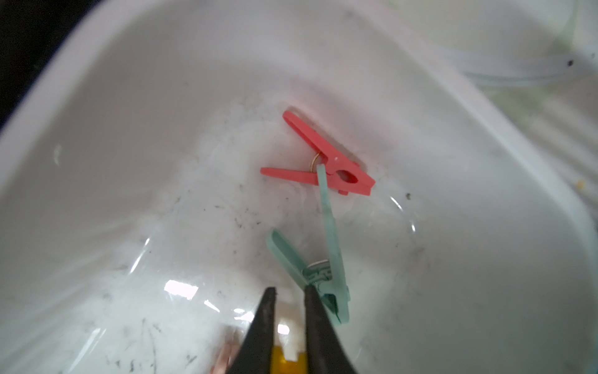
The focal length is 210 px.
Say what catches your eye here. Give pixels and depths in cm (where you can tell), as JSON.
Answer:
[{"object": "white tray", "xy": [97, 129]}, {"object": "yellow clothespin", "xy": [288, 365]}, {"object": "loose green clothespin", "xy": [335, 246], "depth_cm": 10.4}, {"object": "loose red clothespin", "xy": [337, 162], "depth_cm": 10.4}]

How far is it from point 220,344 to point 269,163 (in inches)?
3.76

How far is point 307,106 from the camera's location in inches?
4.16

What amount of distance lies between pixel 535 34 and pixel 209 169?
212mm

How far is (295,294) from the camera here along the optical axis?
0.12m

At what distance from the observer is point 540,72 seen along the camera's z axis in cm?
13.4

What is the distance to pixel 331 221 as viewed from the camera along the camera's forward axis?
0.11m

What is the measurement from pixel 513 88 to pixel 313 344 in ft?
0.59

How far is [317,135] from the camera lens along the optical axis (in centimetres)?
10.2

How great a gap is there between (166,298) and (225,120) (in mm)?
89

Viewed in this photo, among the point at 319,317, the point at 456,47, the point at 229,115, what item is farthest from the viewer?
the point at 456,47

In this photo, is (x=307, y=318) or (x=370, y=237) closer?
(x=307, y=318)

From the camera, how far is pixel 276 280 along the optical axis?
0.12m

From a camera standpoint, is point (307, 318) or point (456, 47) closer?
point (307, 318)

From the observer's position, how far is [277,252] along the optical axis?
104 mm

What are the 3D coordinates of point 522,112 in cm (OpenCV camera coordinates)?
(14.8, -4.1, 13.5)

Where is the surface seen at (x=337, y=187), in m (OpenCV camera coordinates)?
(0.023, 0.003, 0.106)

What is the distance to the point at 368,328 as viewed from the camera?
12.3 cm
